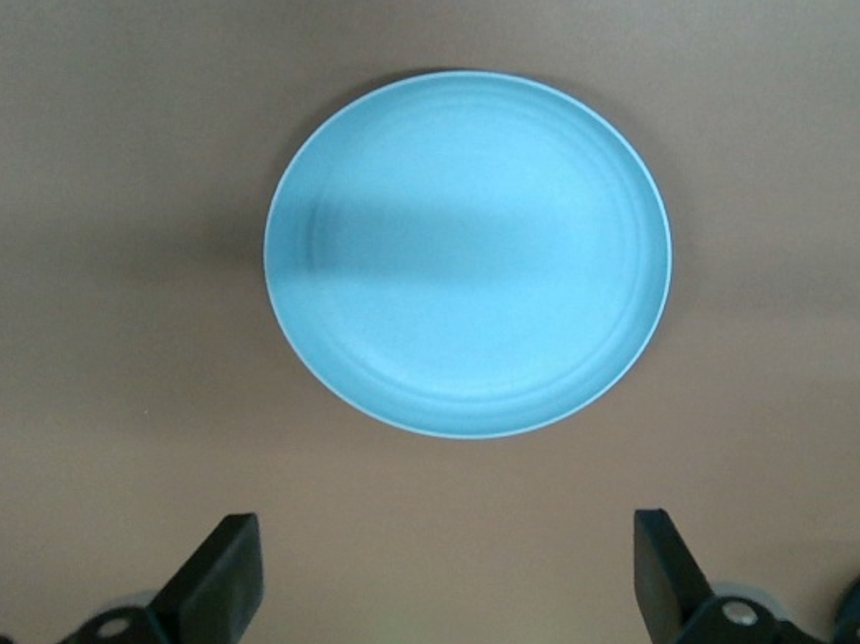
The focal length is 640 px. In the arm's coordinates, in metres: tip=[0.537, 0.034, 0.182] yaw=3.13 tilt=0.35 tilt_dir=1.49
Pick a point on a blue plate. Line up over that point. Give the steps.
Blue plate: pixel (468, 254)
Spot straight below the gripper: (474, 246)
Gap right in the picture ≈ -0.003 m
Gap up in the picture ≈ -0.004 m
Picture right, in the arm's axes = (cos(yaw), sin(yaw)) = (cos(3.13), sin(3.13)) = (-1.000, 0.012)
Picture up, in the arm's axes = (-sin(yaw), cos(yaw)) = (-0.012, -1.000)
Move = gap right × picture right + gap up × picture up = -0.003 × (-1.000, 0.012) + (-0.004) × (-0.012, -1.000) = (0.003, 0.004) m
New position = tip + move = (0.537, 0.034) + (0.003, 0.004) = (0.540, 0.038) m
Length of the move = √(0.003² + 0.004²) = 0.005 m
Lined up to begin with (within 0.02 m)? 0.005 < 0.02, so yes
